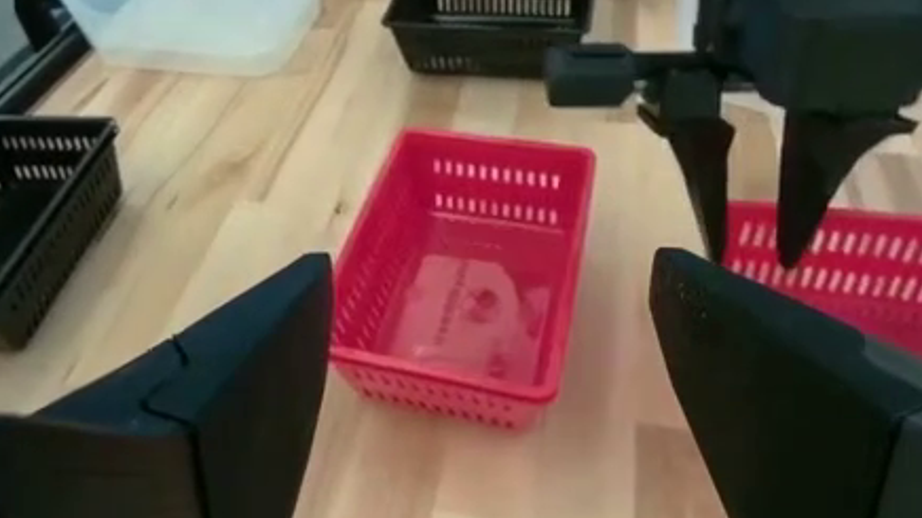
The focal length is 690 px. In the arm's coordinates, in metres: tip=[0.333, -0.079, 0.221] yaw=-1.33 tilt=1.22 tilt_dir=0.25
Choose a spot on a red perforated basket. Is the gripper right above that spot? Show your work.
Red perforated basket: pixel (459, 254)
Going straight down, the gripper lands: below the picture
Error right in the picture ≈ -0.003 m
Error up in the picture ≈ 0.206 m
Picture right, in the arm's axes = (cos(yaw), sin(yaw)) = (cos(-1.33), sin(-1.33)) = (0.238, -0.971)
Picture up, in the arm's axes = (-sin(yaw), cos(yaw)) = (0.971, 0.238)
Move = error right × picture right + error up × picture up = -0.003 × (0.238, -0.971) + 0.206 × (0.971, 0.238) = (0.199, 0.052) m
New position = tip + move = (0.333, -0.079) + (0.199, 0.052) = (0.532, -0.027) m
Length of the move = √(0.199² + 0.052²) = 0.206 m
Lined up (within 0.02 m)? 0.206 ≥ 0.02, so no
